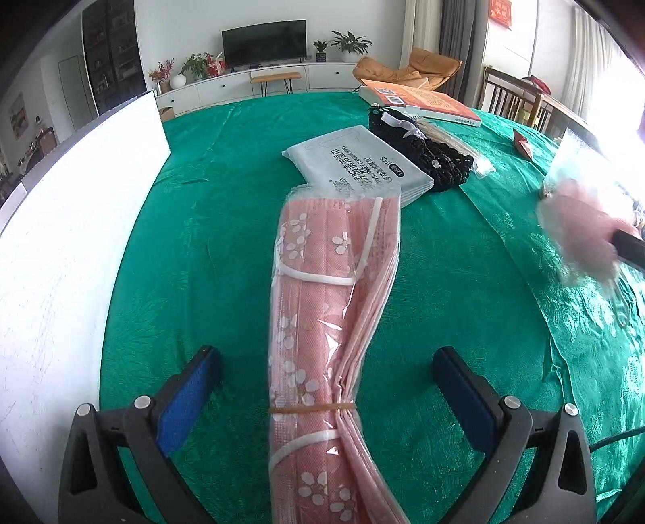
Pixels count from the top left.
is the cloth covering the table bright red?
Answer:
No, the cloth on the table is green.
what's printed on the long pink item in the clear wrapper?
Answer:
It has a pattern of pale flowers.
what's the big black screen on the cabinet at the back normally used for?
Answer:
It's a TV, used for watching shows and videos.
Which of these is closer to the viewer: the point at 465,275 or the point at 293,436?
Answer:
The point at 293,436
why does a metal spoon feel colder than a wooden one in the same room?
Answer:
Metal conducts heat away from your hand faster than wood does.
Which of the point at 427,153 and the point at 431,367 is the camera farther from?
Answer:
The point at 427,153
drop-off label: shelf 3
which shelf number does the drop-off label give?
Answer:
Shelf 3
